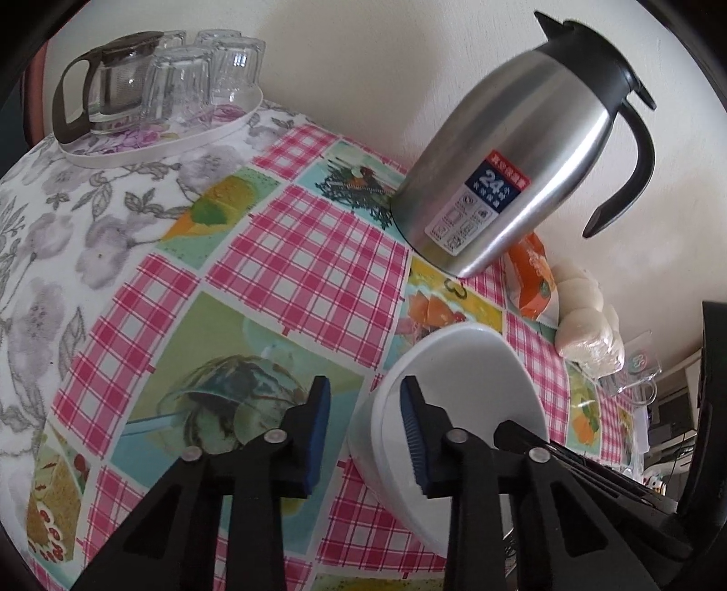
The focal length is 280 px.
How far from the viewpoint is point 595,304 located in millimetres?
255

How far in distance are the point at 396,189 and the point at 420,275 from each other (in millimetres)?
117

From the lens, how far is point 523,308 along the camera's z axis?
0.253 m

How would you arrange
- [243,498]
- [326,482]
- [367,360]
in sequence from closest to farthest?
[243,498], [326,482], [367,360]

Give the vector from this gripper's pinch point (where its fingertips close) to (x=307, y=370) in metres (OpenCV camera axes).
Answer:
(-0.031, -0.002, 0.026)

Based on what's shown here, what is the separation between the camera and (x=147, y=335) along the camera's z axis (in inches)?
4.85

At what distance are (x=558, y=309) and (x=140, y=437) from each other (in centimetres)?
39.7

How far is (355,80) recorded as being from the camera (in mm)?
263

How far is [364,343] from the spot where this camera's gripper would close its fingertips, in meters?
0.052

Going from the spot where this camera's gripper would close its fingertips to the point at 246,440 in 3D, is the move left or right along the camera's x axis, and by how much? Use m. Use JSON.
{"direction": "left", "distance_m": 0.060}

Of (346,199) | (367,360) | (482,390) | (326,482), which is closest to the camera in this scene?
(326,482)

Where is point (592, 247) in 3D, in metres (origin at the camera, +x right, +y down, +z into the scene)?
(0.377, -0.107, 0.332)

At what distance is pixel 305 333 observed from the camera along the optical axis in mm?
166

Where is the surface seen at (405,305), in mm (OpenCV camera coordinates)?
(33, -5, 210)

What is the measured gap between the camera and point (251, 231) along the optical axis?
18.2 centimetres

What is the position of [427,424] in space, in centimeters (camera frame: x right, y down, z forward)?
(2.2, 3.7, 8.5)

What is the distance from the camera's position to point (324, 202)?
0.227 m

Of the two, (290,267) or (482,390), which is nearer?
(482,390)

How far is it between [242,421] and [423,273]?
18.4cm

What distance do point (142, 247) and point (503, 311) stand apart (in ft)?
1.065

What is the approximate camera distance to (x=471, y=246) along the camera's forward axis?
22.5cm

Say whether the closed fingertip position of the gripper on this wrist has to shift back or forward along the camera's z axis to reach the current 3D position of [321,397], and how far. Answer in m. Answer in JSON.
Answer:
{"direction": "back", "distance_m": 0.034}

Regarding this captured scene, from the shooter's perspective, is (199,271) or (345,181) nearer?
(199,271)

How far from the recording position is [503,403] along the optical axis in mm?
145

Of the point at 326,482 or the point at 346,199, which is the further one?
the point at 346,199

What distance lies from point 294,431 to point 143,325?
0.388ft

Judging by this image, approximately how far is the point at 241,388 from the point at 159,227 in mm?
129
